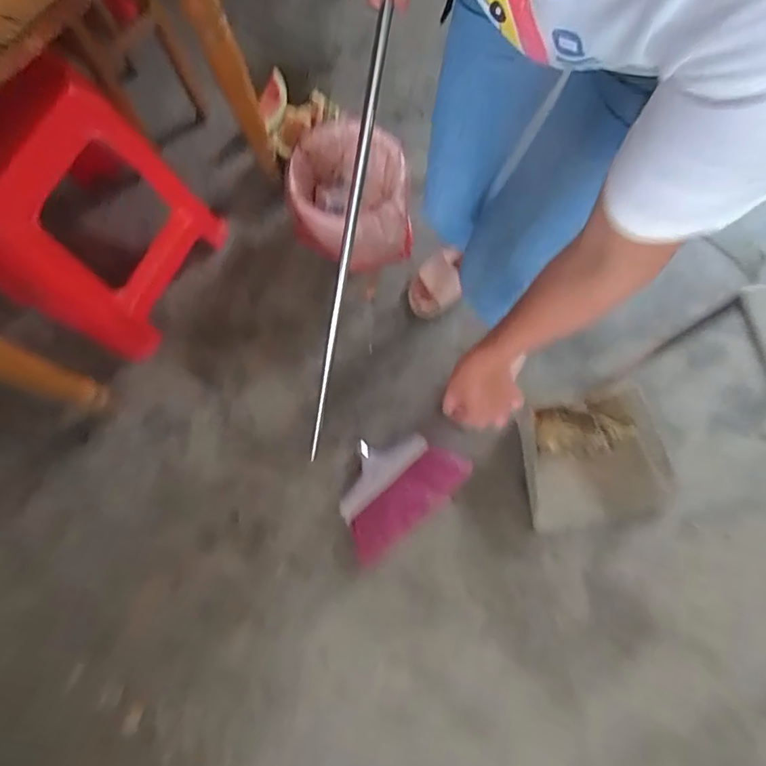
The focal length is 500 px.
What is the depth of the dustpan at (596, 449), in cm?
106.2
